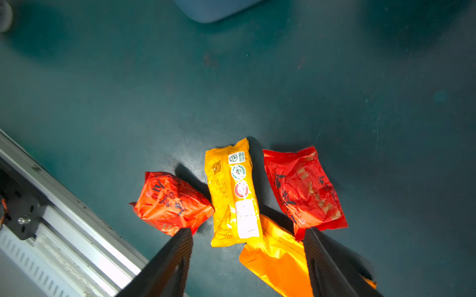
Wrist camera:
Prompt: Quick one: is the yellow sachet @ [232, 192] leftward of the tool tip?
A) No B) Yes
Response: B

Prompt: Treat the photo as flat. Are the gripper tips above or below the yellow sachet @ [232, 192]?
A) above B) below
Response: B

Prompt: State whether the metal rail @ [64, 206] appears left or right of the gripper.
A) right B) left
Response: B

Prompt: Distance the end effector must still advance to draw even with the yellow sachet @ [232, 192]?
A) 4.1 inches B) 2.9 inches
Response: B

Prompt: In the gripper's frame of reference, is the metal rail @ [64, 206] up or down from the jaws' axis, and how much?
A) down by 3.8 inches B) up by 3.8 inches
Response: A

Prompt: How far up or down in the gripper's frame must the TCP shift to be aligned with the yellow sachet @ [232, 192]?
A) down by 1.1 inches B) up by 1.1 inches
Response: A

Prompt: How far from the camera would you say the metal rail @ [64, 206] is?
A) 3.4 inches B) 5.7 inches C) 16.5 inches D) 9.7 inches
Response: D

